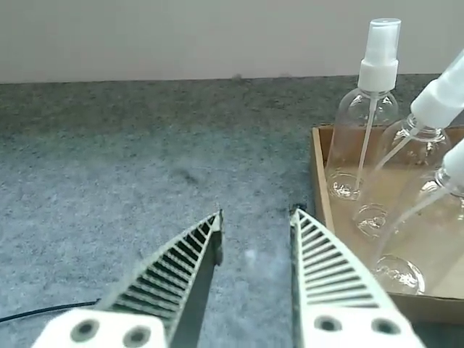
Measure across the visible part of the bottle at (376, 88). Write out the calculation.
True span ~ 14.1 cm
Edge pixels: (336, 196), (400, 27)
Span in the image = sqrt((400 - 336)**2 + (196 - 27)**2) = 181 px
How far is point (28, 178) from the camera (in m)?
0.32
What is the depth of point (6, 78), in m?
0.46
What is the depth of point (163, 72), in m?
0.44
